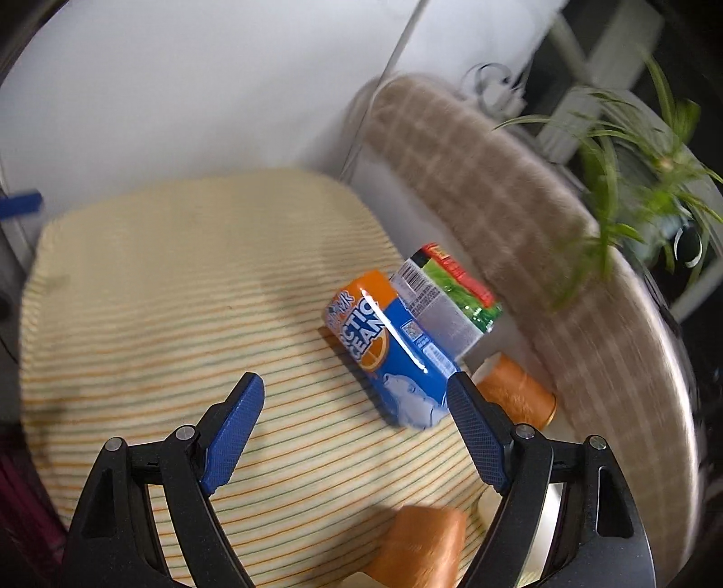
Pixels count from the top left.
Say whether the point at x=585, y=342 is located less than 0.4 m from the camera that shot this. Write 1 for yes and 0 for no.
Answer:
1
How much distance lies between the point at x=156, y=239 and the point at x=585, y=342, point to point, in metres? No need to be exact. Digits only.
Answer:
0.44
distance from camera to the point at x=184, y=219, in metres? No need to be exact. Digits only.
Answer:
0.25
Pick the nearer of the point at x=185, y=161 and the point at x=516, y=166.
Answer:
point at x=516, y=166
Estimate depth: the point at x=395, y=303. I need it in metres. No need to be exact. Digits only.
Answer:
0.21
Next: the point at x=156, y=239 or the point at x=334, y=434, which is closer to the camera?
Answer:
point at x=334, y=434
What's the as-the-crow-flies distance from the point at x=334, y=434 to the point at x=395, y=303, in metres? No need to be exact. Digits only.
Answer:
0.11
